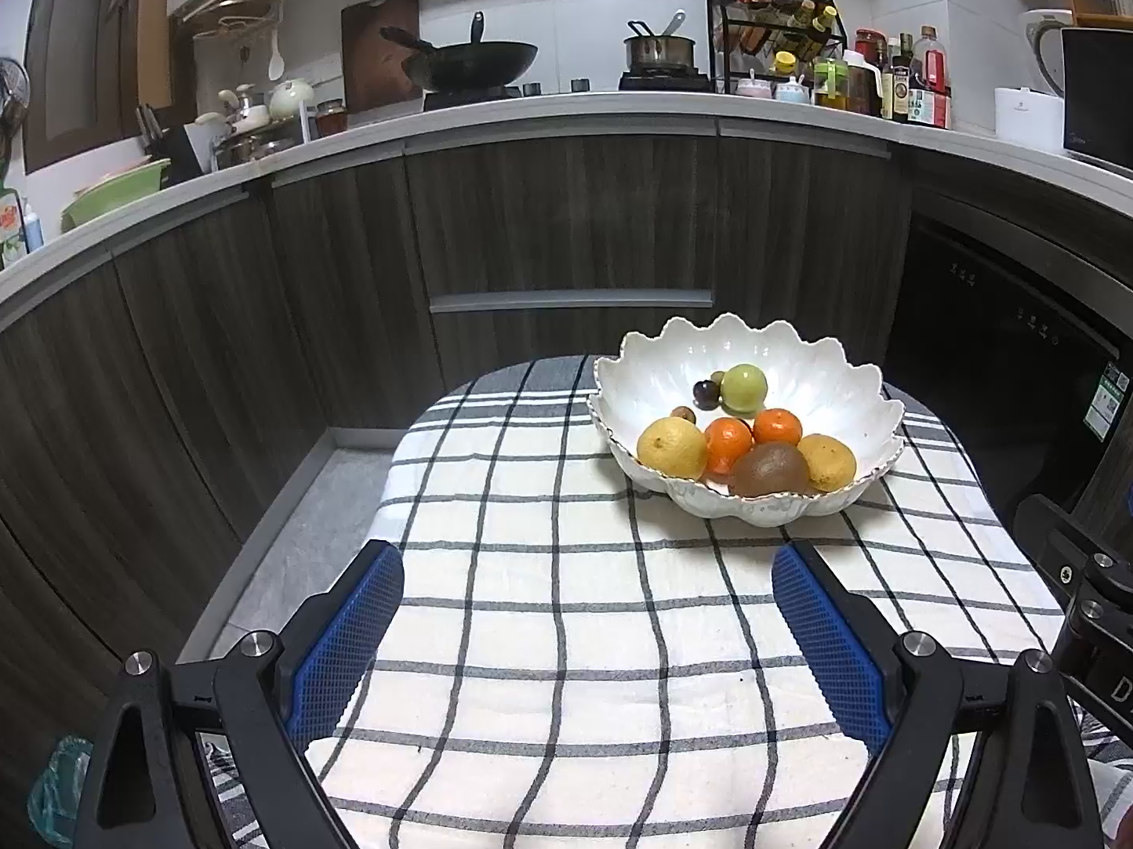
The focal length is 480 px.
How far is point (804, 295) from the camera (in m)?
0.897
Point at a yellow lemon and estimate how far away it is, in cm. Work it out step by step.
Pixel: (673, 447)
Opposite edges: (639, 438), (706, 455)
Size in pixels = sqrt((706 - 639)**2 + (455 - 438)**2) = 69 px
Real size ~ 5.4 cm
Depth = focal length * real size / size in pixels = 480 * 5.4 / 69 = 37.6 cm
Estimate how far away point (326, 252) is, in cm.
90.7
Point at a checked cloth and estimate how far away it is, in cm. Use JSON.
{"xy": [563, 584], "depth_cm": 32.4}
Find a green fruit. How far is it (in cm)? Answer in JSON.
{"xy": [743, 388], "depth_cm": 45.1}
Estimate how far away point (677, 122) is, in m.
0.737
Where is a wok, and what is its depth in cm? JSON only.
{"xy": [477, 63], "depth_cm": 83.7}
